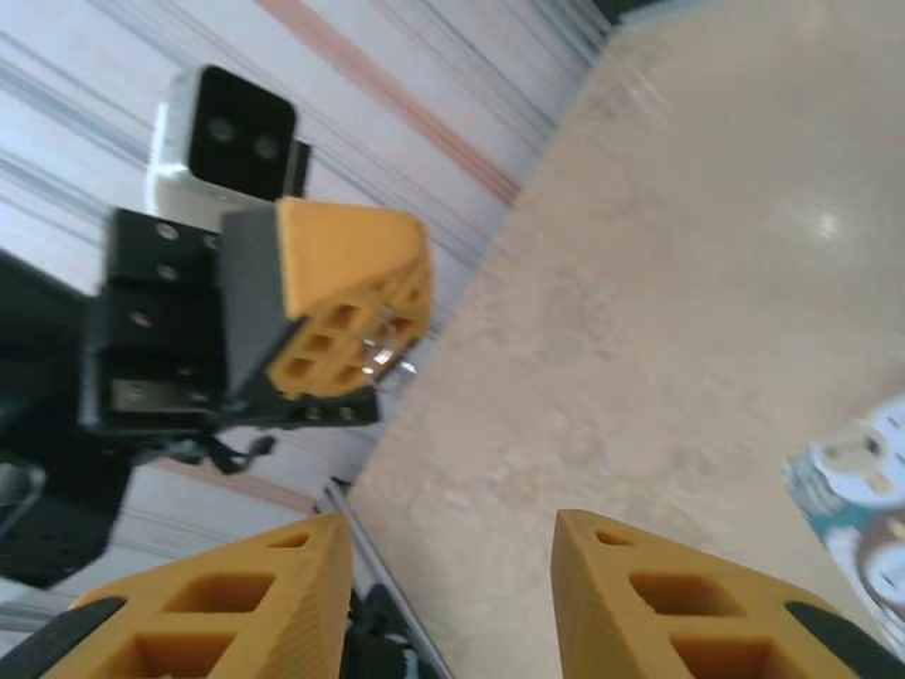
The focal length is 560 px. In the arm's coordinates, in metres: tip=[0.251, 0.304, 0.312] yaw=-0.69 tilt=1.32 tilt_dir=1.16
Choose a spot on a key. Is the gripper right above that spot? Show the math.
Key: at (383, 355)
Spot straight below the gripper: below the image
Offset right in the image ≈ -0.046 m
Offset up in the image ≈ 0.075 m
Image right, in the arm's axes = (cos(yaw), sin(yaw)) = (cos(-0.69), sin(-0.69)) = (0.771, -0.637)
Image up, in the arm's axes = (-sin(yaw), cos(yaw)) = (0.637, 0.771)
Move = offset right × image right + offset up × image up = -0.046 × (0.771, -0.637) + 0.075 × (0.637, 0.771) = (0.012, 0.087) m
Target = tip + move = (0.251, 0.304) + (0.012, 0.087) = (0.263, 0.391) m
Length of the move = √(0.012² + 0.087²) = 0.088 m
Lined up (within 0.02 m)? 0.088 ≥ 0.02, so no
